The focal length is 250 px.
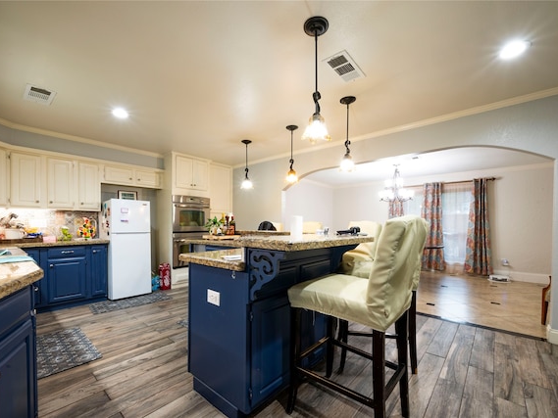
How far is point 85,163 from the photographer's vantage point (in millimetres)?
3934

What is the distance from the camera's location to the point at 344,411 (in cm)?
159

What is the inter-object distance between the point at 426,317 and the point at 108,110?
4647 millimetres

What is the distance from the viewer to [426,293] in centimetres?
431

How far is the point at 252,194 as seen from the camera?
5180 mm

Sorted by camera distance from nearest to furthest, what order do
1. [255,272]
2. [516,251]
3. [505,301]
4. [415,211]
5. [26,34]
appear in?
1. [255,272]
2. [26,34]
3. [505,301]
4. [516,251]
5. [415,211]

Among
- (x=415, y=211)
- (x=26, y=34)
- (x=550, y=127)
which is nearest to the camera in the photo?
(x=26, y=34)

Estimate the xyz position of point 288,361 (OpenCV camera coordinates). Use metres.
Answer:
(0.07, 1.08, 1.76)

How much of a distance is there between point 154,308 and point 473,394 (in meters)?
3.51

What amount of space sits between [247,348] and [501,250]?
22.3 ft

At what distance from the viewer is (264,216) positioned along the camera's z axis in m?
4.92

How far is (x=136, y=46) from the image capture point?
189cm

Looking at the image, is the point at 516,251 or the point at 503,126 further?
the point at 516,251

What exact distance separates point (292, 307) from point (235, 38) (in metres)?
1.93

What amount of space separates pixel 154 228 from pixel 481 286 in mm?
6520

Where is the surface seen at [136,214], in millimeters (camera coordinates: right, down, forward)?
(-2308, 97, 4019)

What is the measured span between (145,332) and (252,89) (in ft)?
9.23

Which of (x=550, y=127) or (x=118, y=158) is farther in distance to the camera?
(x=118, y=158)

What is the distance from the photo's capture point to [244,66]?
2133 mm

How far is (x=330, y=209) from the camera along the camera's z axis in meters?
8.60

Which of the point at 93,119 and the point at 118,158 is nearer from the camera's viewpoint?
the point at 93,119

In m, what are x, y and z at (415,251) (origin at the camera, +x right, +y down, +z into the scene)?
(0.78, 0.24, 1.44)

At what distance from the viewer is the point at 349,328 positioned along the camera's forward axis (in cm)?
290
